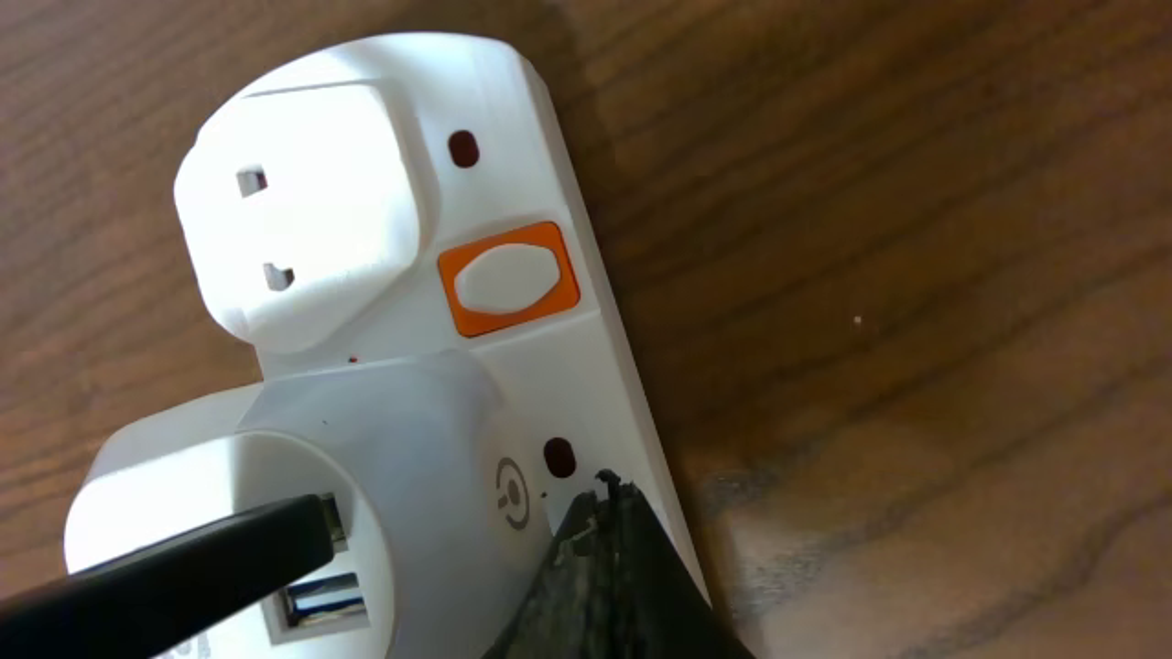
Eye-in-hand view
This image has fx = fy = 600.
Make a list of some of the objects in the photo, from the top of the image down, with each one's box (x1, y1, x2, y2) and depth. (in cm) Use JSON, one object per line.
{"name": "white power strip", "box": [66, 33, 703, 657], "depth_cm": 9.8}
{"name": "white plug", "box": [174, 82, 421, 353], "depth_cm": 10.3}
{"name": "white plug", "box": [64, 351, 549, 659], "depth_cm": 7.1}

